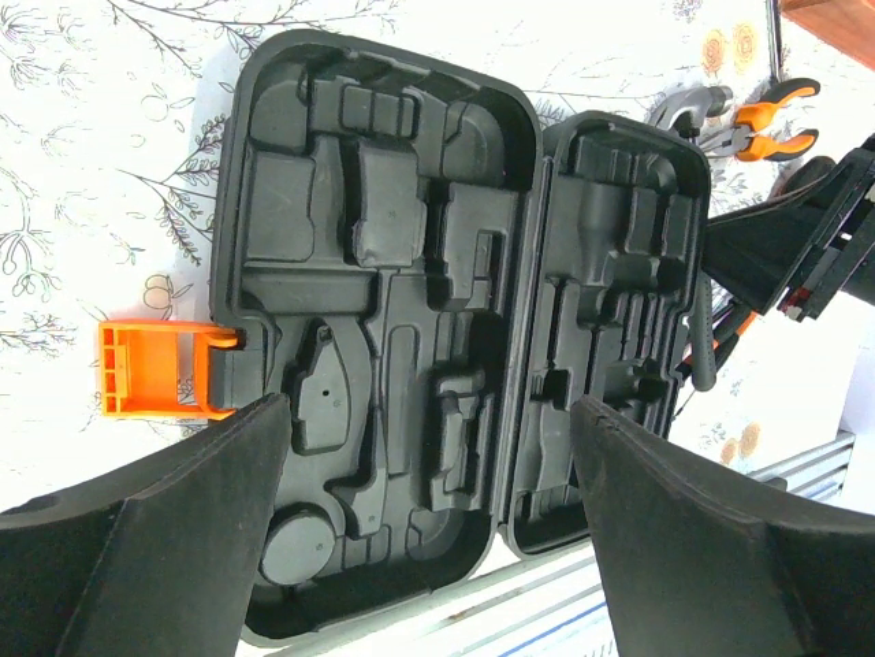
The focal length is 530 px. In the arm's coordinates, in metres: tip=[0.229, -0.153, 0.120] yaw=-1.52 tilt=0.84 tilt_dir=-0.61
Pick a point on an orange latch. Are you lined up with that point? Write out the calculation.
Orange latch: at (138, 348)
Going straight down, the gripper lands at: (301, 333)
Error right in the picture ≈ -0.061 m
Error up in the picture ≈ 0.000 m
Picture right, in the arm's axes = (cos(yaw), sin(yaw)) = (cos(-1.52), sin(-1.52)) = (0.051, -0.999)
Picture up, in the arm's axes = (-sin(yaw), cos(yaw)) = (0.999, 0.051)
Move = error right · picture right + error up · picture up = -0.061 · (0.051, -0.999) + 0.000 · (0.999, 0.051) = (-0.003, 0.061) m
New position = tip + move = (0.229, -0.153) + (-0.003, 0.061) = (0.226, -0.092) m
Distance to move = √((-0.003)² + 0.061²) = 0.061 m
Lined up (within 0.02 m)? 0.061 ≥ 0.02, so no
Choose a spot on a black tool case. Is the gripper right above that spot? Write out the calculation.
Black tool case: at (439, 270)
Going straight down, the gripper lands at: (301, 333)
Error right in the picture ≈ 0.063 m
Error up in the picture ≈ 0.024 m
Picture right, in the arm's axes = (cos(yaw), sin(yaw)) = (cos(-1.52), sin(-1.52)) = (0.051, -0.999)
Picture up, in the arm's axes = (-sin(yaw), cos(yaw)) = (0.999, 0.051)
Move = error right · picture right + error up · picture up = 0.063 · (0.051, -0.999) + 0.024 · (0.999, 0.051) = (0.027, -0.062) m
New position = tip + move = (0.229, -0.153) + (0.027, -0.062) = (0.256, -0.215) m
Distance to move = √(0.027² + (-0.062)²) = 0.068 m
Lined up (within 0.02 m)? 0.068 ≥ 0.02, so no
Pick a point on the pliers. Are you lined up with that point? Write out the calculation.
Pliers: at (740, 140)
Going straight down, the gripper lands at: (301, 333)
Error right in the picture ≈ 0.336 m
Error up in the picture ≈ 0.101 m
Picture right, in the arm's axes = (cos(yaw), sin(yaw)) = (cos(-1.52), sin(-1.52)) = (0.051, -0.999)
Picture up, in the arm's axes = (-sin(yaw), cos(yaw)) = (0.999, 0.051)
Move = error right · picture right + error up · picture up = 0.336 · (0.051, -0.999) + 0.101 · (0.999, 0.051) = (0.118, -0.331) m
New position = tip + move = (0.229, -0.153) + (0.118, -0.331) = (0.347, -0.484) m
Distance to move = √(0.118² + (-0.331)²) = 0.351 m
Lined up (within 0.02 m)? 0.351 ≥ 0.02, so no
